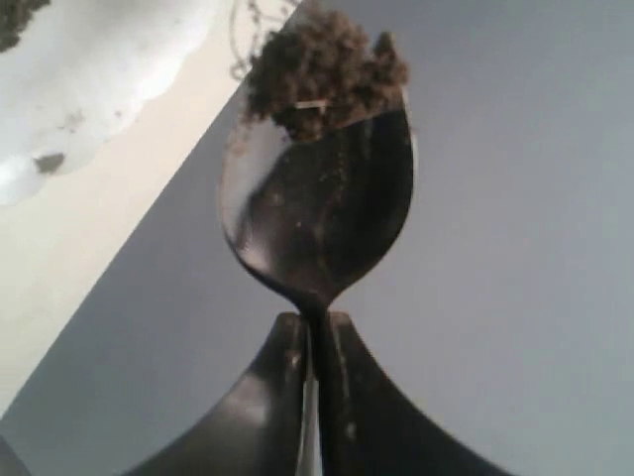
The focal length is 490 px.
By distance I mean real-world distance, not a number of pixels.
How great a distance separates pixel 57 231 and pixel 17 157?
202 mm

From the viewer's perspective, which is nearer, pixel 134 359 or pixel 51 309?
pixel 51 309

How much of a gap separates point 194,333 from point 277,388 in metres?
0.34

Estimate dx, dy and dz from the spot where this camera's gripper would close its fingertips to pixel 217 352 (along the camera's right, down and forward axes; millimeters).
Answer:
(-80, 78, 279)

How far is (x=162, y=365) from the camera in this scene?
1.333 ft

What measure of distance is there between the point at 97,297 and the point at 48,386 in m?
0.09

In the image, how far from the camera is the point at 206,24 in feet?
0.37

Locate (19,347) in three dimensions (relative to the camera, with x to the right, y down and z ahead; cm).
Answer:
(-20.7, 9.0, 34.4)

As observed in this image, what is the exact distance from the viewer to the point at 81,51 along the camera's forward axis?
0.363 feet

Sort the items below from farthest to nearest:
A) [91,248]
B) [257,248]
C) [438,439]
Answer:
[91,248] → [257,248] → [438,439]

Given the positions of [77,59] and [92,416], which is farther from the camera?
[92,416]

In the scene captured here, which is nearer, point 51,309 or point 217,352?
point 51,309

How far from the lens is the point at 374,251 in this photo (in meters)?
0.11

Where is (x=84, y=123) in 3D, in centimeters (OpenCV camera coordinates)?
(-5.2, -2.1, 11.2)

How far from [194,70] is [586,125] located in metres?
0.32

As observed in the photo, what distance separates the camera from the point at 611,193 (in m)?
0.41

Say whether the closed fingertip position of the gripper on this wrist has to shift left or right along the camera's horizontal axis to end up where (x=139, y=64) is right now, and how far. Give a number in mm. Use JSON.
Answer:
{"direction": "left", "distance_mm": 40}

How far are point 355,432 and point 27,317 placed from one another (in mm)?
323

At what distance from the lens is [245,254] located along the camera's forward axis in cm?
10.7

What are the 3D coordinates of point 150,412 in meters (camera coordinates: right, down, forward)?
(-0.138, 0.161, 0.410)

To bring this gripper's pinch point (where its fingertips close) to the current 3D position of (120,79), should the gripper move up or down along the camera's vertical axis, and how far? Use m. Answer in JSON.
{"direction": "up", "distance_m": 0.064}

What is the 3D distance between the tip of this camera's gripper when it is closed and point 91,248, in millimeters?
255

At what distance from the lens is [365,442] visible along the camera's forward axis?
0.217ft

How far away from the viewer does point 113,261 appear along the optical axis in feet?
1.26

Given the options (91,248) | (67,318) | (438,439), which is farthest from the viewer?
(67,318)

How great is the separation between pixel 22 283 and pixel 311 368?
10.05 inches

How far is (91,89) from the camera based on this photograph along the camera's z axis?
11.2 centimetres
